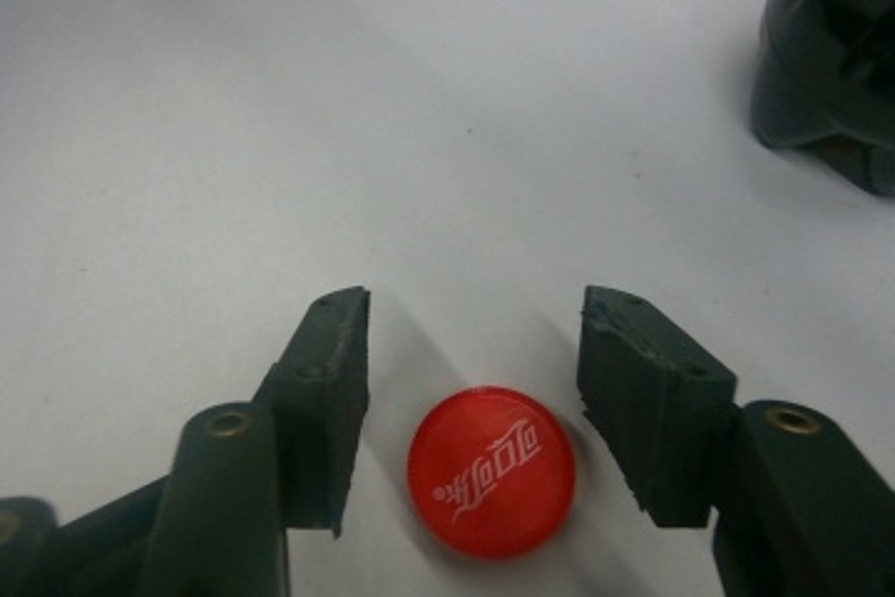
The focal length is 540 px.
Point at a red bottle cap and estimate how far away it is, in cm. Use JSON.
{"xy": [493, 471], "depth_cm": 9.7}
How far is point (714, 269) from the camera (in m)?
0.115
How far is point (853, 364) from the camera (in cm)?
10.5
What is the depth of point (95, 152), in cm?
14.6
